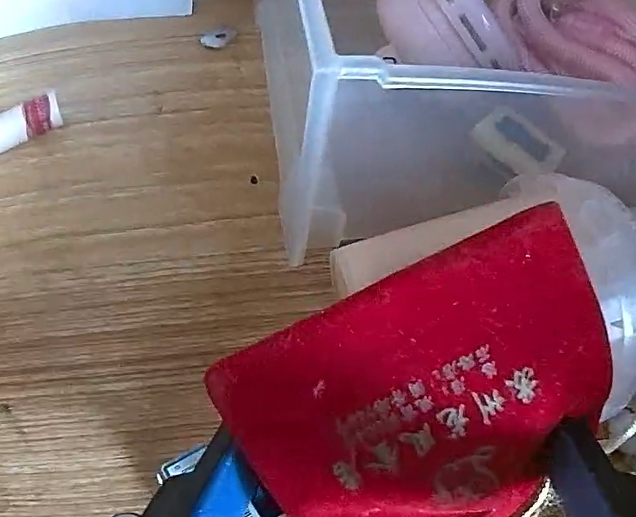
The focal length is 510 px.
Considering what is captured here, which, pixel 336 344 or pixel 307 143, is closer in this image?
pixel 336 344

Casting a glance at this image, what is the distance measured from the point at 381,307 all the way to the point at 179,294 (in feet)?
0.26

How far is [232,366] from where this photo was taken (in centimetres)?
9.8

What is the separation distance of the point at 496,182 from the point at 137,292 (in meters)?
0.12

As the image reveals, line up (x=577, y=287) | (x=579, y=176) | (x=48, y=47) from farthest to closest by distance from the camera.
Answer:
(x=48, y=47), (x=579, y=176), (x=577, y=287)

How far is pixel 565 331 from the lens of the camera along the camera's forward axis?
89 mm

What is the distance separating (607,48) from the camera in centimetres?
17.9

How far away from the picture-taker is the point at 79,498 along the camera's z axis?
11.7 centimetres

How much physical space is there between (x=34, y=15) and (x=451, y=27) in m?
0.21

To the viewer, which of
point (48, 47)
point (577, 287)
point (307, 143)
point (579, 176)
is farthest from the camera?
point (48, 47)

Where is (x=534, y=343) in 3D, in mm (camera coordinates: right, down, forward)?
(41, 16, 89)

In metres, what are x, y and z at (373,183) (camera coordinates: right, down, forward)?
(0.015, -0.021, 0.140)

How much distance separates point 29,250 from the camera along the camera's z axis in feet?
0.51

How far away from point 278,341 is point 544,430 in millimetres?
57

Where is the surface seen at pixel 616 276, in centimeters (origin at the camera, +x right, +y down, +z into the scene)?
(6.0, 0.3, 9.0)

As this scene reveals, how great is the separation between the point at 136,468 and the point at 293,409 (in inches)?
2.39

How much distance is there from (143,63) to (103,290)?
0.11 metres

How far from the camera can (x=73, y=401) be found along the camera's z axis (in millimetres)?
131

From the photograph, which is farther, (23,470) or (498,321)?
(23,470)

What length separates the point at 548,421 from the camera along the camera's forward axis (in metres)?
0.09

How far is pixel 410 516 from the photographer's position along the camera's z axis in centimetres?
9.3

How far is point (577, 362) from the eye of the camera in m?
0.09
